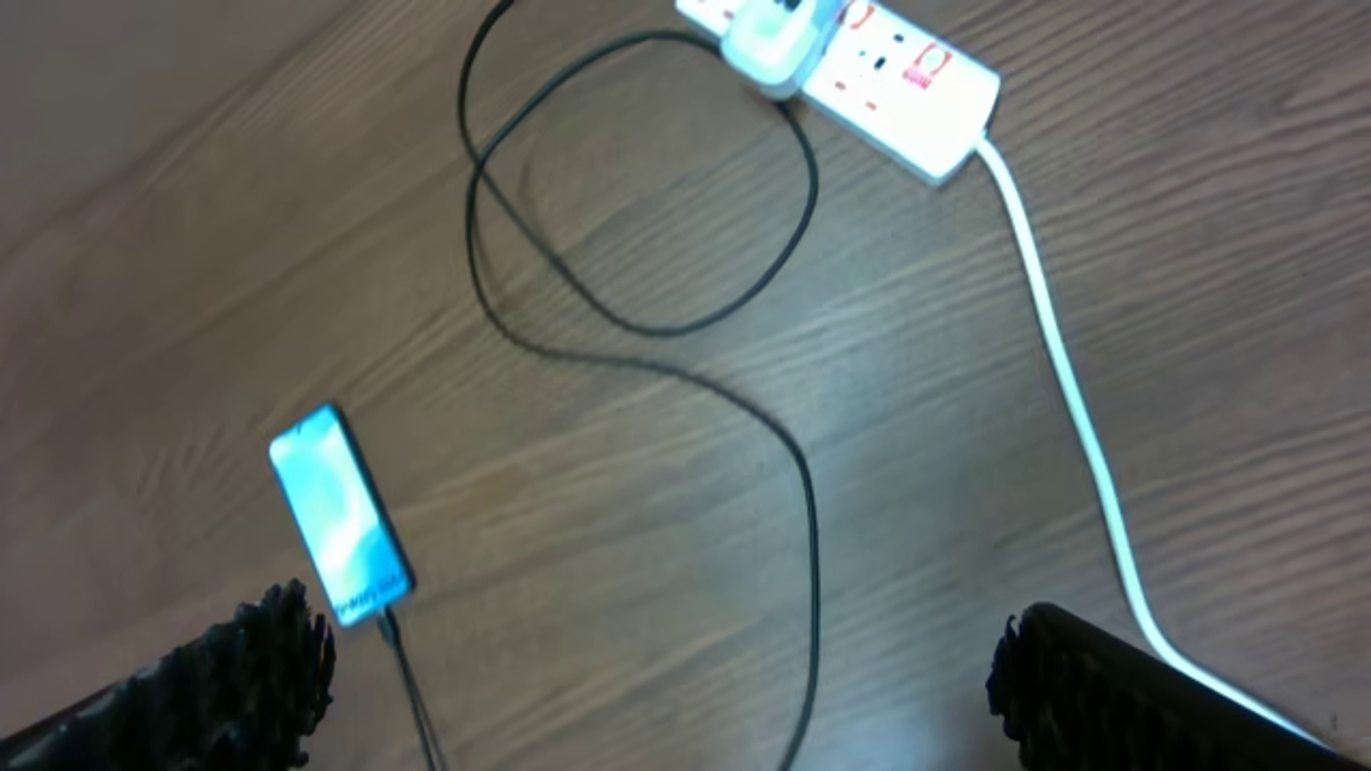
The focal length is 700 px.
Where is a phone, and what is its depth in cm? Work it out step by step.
Position in the image: (315, 459)
Endpoints: (298, 422), (380, 610)
Size in the image = sqrt((380 - 298)^2 + (610 - 422)^2) = 205 px
Actual size ≈ 16.0 cm
Depth = focal length * actual size / size in the image = 700 * 16.0 / 205 = 54.6 cm
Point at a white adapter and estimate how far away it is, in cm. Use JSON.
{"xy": [778, 35], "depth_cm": 38.6}
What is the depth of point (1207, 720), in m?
0.063
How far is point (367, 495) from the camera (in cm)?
52.1
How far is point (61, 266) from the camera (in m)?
0.636
